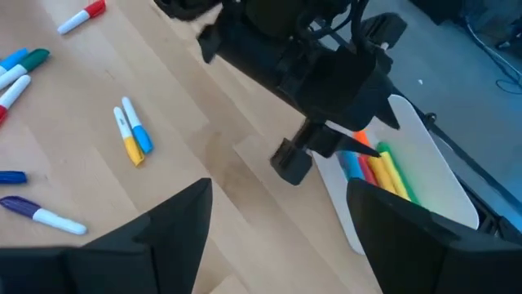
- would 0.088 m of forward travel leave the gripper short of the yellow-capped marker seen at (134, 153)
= Yes
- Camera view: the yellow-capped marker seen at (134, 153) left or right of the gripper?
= left
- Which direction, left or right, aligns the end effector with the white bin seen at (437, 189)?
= right
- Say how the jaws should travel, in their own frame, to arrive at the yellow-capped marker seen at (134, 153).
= Left 0.164 m, then down 0.066 m, then forward 0.201 m
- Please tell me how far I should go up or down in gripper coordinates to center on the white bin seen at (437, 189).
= Down 0.120 m
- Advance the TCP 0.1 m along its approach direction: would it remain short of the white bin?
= Yes
